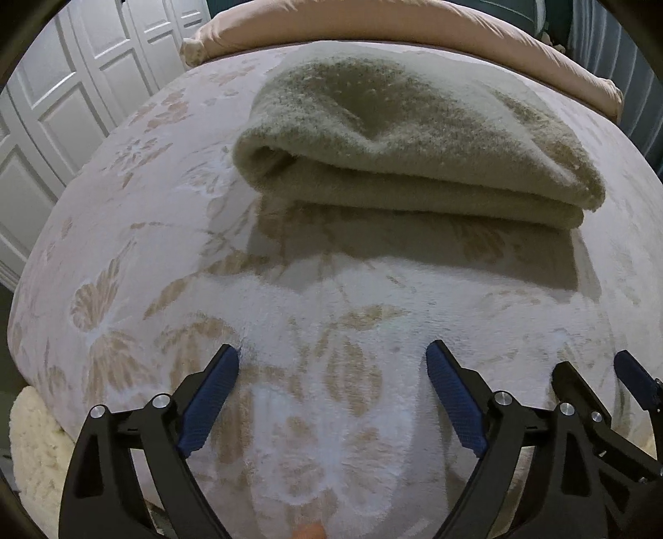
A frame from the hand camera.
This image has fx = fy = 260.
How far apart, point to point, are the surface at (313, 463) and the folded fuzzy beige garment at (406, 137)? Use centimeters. about 15.6 centimeters
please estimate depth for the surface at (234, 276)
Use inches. about 5.1 inches
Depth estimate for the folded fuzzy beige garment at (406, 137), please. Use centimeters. about 11.2 centimeters
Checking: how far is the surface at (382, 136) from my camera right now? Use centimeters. about 11.6 centimeters
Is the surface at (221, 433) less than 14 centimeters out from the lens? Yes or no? yes
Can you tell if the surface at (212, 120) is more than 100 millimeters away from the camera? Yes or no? yes
